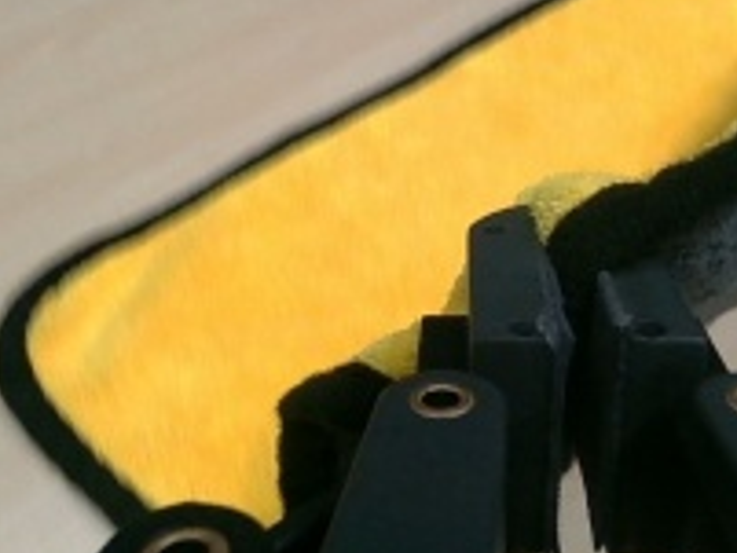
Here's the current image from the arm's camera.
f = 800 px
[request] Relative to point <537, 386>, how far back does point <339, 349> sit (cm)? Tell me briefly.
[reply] 17.2 cm behind.
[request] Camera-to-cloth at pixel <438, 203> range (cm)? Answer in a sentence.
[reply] The depth is 29.1 cm.
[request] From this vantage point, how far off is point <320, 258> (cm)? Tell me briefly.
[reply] Estimated at 27.4 cm.
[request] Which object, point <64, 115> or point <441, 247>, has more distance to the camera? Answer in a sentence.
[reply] The farther one is point <64, 115>.
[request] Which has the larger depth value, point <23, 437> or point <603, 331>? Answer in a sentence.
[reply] Point <23, 437> is farther.
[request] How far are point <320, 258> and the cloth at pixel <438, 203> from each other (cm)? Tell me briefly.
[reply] Around 4.9 cm.
